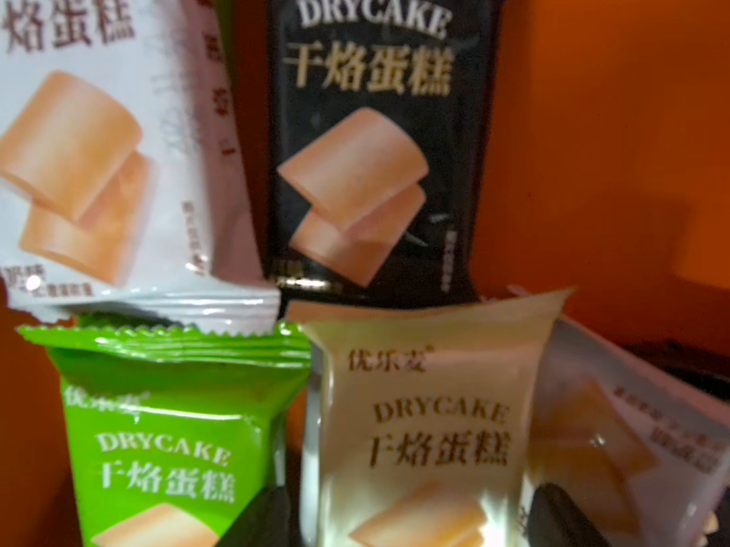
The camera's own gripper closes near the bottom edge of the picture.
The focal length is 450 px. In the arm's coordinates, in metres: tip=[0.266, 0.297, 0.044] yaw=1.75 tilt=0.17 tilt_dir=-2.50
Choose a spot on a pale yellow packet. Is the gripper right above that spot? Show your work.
Pale yellow packet: at (428, 422)
Where the gripper would land: (406, 508)
Offset right in the image ~ 0.004 m
Offset up in the image ~ 0.019 m
Image right, in the arm's axes = (cos(yaw), sin(yaw)) = (cos(1.75), sin(1.75)) = (-0.178, 0.984)
Image up, in the arm's axes = (-sin(yaw), cos(yaw)) = (-0.984, -0.178)
Move = offset right * image right + offset up * image up = 0.004 * (-0.178, 0.984) + 0.019 * (-0.984, -0.178) = (-0.019, 0.001) m
New position = tip + move = (0.266, 0.297) + (-0.019, 0.001) = (0.247, 0.298) m
Distance to move = sqrt((-0.019)**2 + 0.001**2) = 0.019 m
Lined up (within 0.02 m)? 0.019 < 0.02, so yes
